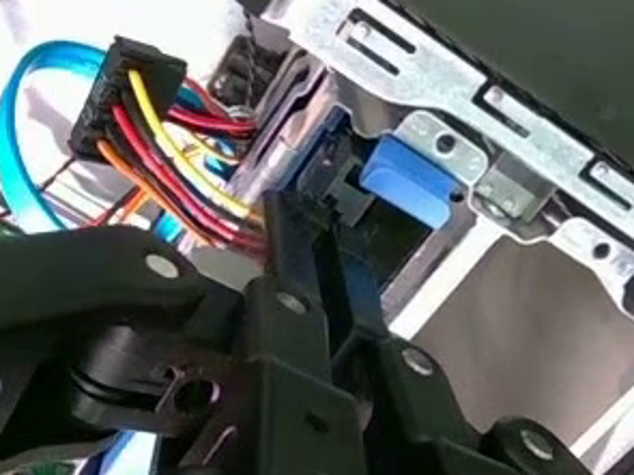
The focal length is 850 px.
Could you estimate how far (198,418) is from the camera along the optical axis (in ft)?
0.346

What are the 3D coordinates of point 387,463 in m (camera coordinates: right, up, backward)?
(0.009, -0.029, -0.110)

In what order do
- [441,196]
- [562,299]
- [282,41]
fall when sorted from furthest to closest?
[282,41]
[562,299]
[441,196]

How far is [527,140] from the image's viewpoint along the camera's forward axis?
0.140 meters

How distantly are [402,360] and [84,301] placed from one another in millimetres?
52

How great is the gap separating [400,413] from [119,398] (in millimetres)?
37

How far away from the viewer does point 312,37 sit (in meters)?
0.133

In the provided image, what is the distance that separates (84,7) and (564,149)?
0.671 ft

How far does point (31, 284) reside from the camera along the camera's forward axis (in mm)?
92

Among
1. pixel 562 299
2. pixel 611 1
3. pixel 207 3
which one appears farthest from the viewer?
pixel 207 3

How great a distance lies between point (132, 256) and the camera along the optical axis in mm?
108

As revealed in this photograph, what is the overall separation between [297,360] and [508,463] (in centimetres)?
3.4

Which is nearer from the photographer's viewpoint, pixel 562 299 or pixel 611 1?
pixel 611 1

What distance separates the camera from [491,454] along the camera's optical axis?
11.9 centimetres

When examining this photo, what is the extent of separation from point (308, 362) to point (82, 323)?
1.15 inches

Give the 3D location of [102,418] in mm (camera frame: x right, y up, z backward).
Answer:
(-28, -23, -107)

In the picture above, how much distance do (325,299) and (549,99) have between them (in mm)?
46

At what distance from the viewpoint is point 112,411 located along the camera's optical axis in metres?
0.107

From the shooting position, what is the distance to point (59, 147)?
313 millimetres

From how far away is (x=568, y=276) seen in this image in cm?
24.8

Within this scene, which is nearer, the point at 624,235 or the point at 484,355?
the point at 624,235

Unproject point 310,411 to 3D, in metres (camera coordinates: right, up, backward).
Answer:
(-0.001, -0.019, -0.093)

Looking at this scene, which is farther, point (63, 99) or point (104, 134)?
point (63, 99)
